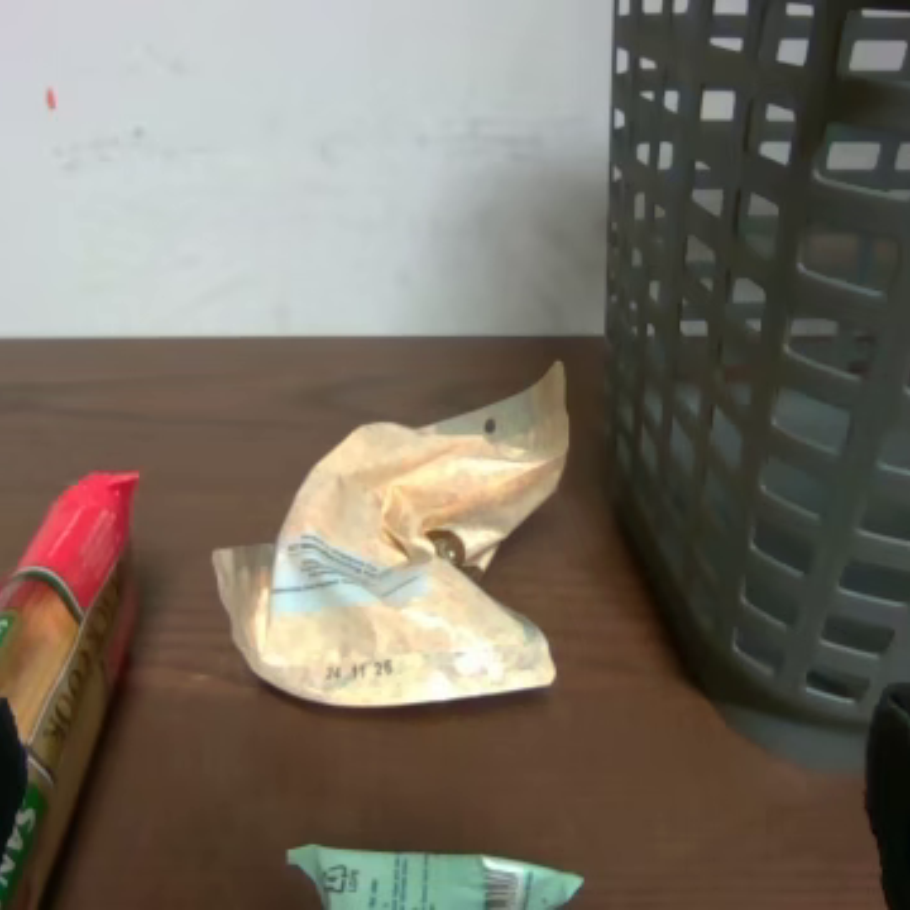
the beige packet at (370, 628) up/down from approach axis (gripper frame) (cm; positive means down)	11.6
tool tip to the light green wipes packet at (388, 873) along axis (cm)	8.1
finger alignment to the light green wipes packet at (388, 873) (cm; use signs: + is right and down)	-0.4, 13.0
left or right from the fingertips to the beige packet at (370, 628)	left
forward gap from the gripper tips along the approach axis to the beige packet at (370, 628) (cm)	17.2
